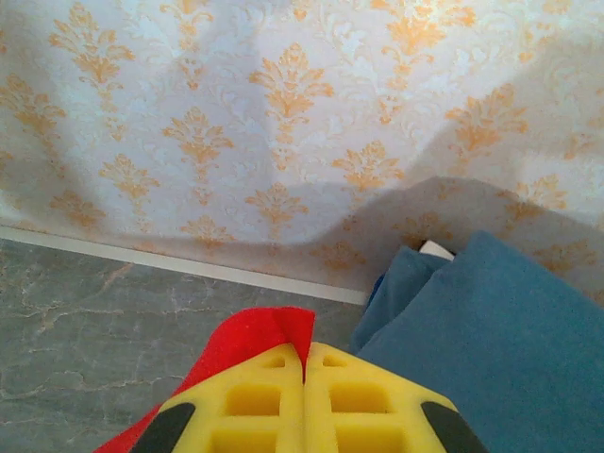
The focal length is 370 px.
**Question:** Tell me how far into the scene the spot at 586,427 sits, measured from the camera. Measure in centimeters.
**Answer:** 20.2 cm

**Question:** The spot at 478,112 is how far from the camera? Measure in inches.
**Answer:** 10.0 in

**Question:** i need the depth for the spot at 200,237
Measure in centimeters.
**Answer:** 39.9 cm

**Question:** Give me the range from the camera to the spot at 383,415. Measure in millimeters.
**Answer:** 60 mm

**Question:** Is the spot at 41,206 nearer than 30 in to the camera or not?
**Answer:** yep

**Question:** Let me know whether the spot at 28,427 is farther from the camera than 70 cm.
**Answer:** nope

